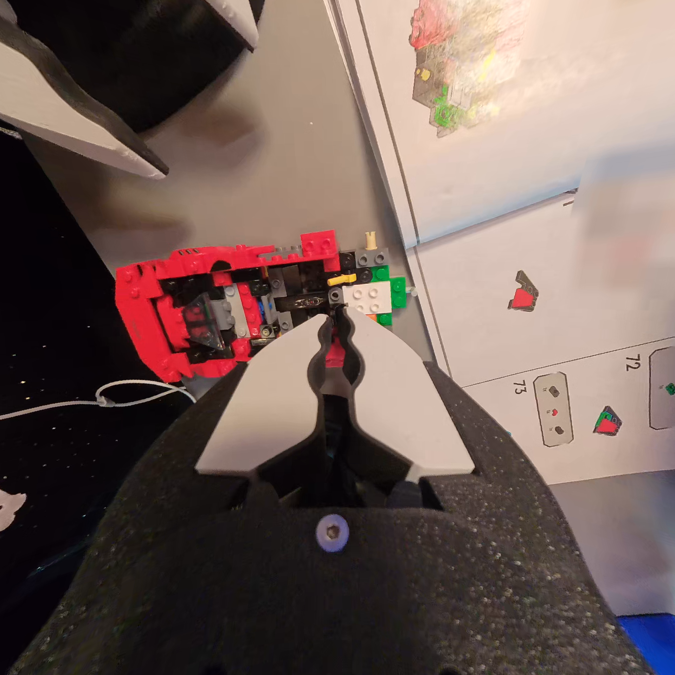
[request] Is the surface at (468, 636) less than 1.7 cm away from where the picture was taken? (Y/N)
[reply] N
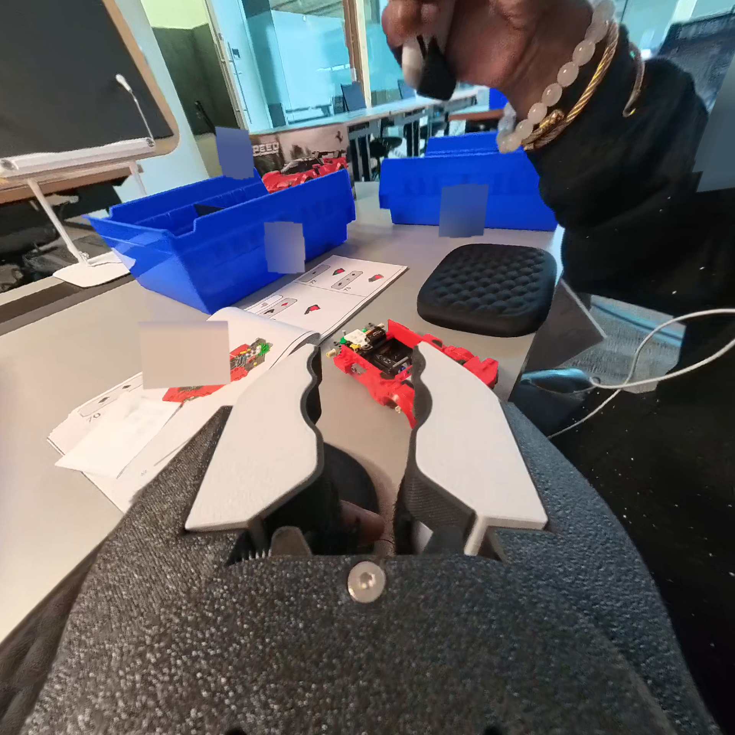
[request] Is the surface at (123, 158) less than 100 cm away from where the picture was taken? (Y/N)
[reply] Y
